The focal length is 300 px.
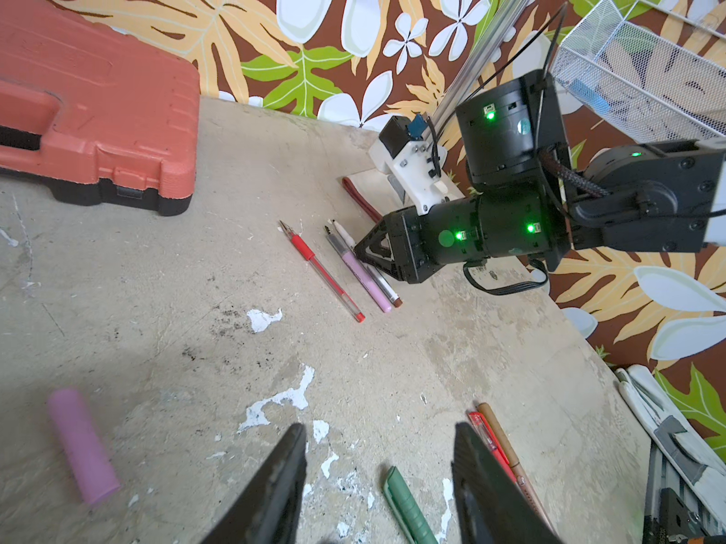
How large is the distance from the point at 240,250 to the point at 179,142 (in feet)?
0.318

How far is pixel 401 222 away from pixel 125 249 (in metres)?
0.222

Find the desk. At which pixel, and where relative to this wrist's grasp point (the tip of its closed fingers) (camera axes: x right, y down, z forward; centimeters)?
[159, 293], offset (-15.9, -3.5, 14.8)

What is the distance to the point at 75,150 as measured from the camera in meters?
0.217

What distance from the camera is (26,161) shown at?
0.699 feet

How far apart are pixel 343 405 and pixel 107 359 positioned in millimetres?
164

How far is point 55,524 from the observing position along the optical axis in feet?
0.513

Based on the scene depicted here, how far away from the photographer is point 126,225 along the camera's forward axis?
0.262m

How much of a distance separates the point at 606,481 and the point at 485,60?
0.749m

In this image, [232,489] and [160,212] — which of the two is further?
[160,212]

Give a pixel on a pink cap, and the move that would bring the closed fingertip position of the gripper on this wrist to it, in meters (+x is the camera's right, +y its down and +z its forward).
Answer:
[80, 445], offset (-0.148, 0.032, 0.070)

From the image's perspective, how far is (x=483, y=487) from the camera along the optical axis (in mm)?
69

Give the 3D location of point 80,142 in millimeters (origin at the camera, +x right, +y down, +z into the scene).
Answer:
(-191, -83, 219)

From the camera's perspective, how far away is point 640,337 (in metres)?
0.544

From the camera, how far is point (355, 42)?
515 millimetres

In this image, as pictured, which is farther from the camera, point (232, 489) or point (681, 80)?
point (681, 80)

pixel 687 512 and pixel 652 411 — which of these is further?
pixel 652 411

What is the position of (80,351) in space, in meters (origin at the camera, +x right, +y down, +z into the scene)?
(-0.174, 0.046, 0.200)

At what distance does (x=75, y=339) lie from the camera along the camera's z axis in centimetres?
20.3
